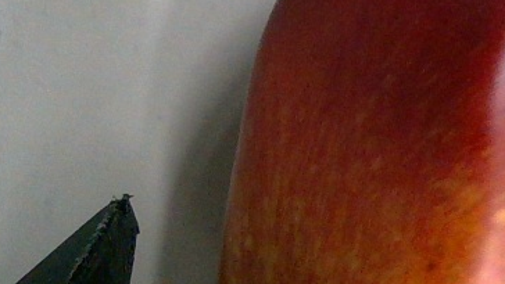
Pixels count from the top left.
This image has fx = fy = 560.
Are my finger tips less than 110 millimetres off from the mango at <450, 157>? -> Yes.
